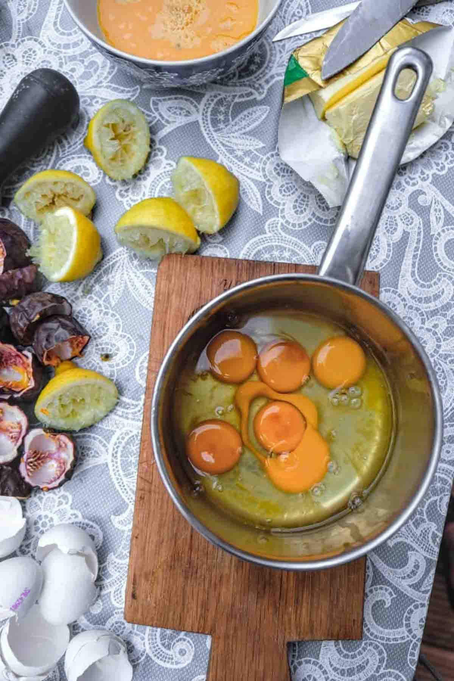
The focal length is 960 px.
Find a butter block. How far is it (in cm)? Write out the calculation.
Location: (364, 105)
Endpoints: (333, 127), (426, 92)
Size in the image = sqrt((426 - 333)^2 + (127 - 92)^2) = 99 px
Physical size: about 6.9 cm
Distance = focal length * physical size / size in the image = 960 * 6.9 / 99 = 66.9 cm
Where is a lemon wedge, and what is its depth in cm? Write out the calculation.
Location: (157, 229)
Endpoints: (115, 224), (198, 235)
Size in the image = sqrt((198 - 115)^2 + (235 - 224)^2) = 84 px
Physical size: about 5.7 cm
Distance = focal length * physical size / size in the image = 960 * 5.7 / 84 = 65.1 cm
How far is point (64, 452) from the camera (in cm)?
66.5
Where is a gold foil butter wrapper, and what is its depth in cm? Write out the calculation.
Location: (319, 46)
Endpoints: (284, 80), (439, 24)
Size in the image = sqrt((439 - 284)^2 + (80 - 24)^2) = 165 px
Physical size: about 11.4 cm
Distance = focal length * physical size / size in the image = 960 * 11.4 / 165 = 66.3 cm
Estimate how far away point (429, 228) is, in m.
0.692
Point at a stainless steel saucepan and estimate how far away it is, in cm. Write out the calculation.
Location: (355, 317)
Endpoints: (282, 566), (404, 47)
Size in the image = sqrt((404 - 282)^2 + (566 - 47)^2) = 533 px
Physical size: about 31.5 cm
Distance = focal length * physical size / size in the image = 960 * 31.5 / 533 = 56.7 cm
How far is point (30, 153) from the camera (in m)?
0.680
